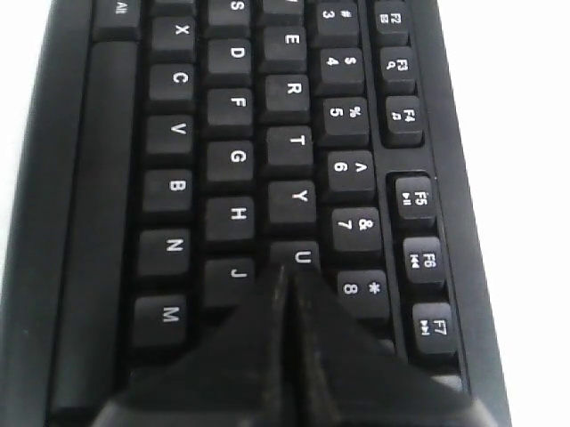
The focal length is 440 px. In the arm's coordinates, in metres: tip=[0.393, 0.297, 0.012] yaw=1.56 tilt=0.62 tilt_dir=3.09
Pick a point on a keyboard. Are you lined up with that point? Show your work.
Keyboard: at (215, 140)
Where the gripper would land, going straight down: (289, 318)
Offset right in the picture: about -0.025 m
Offset up in the picture: about 0.055 m
Picture right, in the arm's axes = (cos(yaw), sin(yaw)) = (cos(1.56), sin(1.56)) = (0.011, 1.000)
Picture up, in the arm's axes = (-sin(yaw), cos(yaw)) = (-1.000, 0.011)
Move = offset right * picture right + offset up * picture up = -0.025 * (0.011, 1.000) + 0.055 * (-1.000, 0.011) = (-0.055, -0.024) m
New position = tip + move = (0.393, 0.297) + (-0.055, -0.024) = (0.338, 0.273) m
Length of the move = sqrt((-0.055)^2 + (-0.024)^2) = 0.060 m
Lined up (within 0.02 m)? 0.060 >= 0.02, so no
